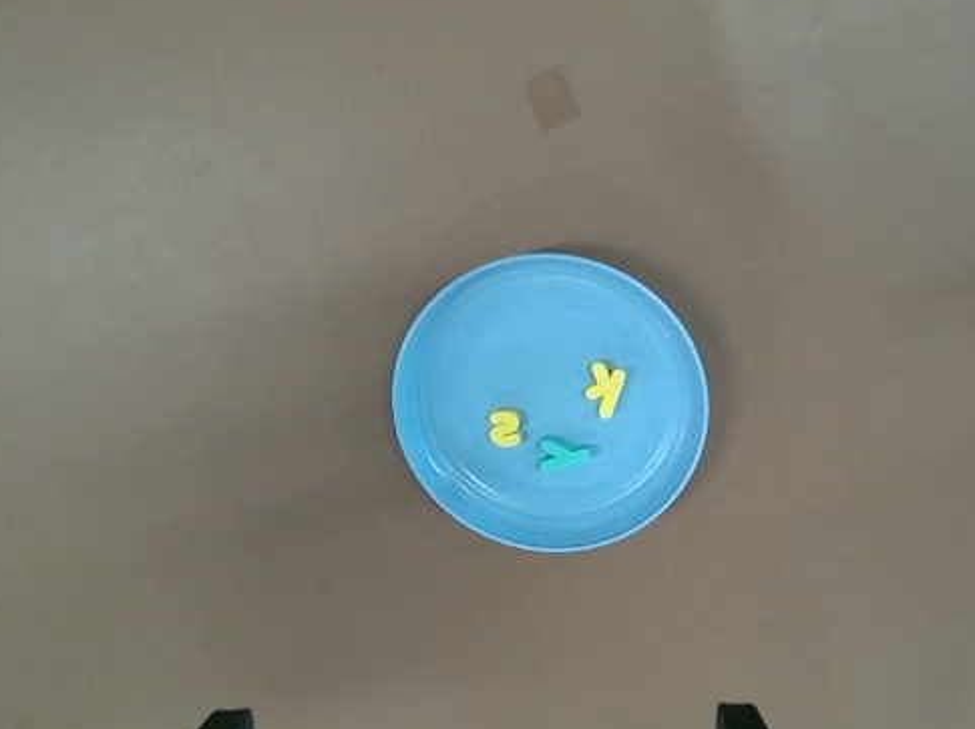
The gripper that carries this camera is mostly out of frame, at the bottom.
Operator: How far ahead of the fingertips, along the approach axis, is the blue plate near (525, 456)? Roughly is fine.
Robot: Looks like 353 millimeters.
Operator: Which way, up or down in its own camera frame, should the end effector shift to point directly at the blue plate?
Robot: Nudge it up.
